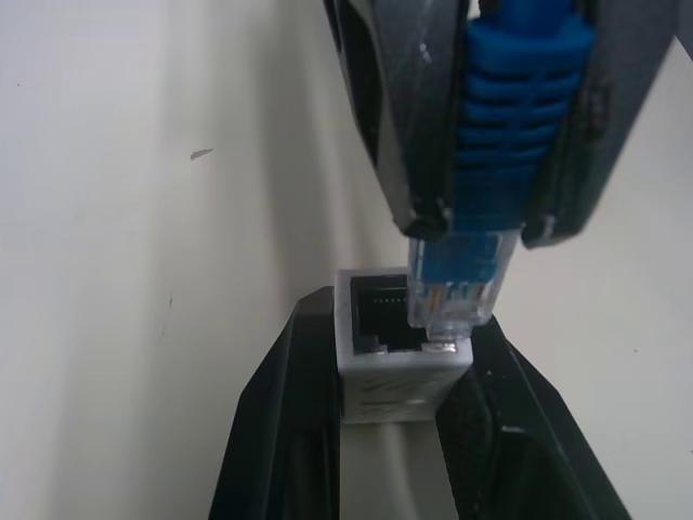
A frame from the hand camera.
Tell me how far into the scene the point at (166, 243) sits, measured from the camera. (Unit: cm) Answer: about 11.2cm
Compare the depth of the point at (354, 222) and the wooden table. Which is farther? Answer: can't see any wooden table
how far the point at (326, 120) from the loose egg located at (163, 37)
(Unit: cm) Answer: can't see any loose egg
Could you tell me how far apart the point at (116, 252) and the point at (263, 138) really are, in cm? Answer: about 5.4cm
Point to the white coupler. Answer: (400, 343)
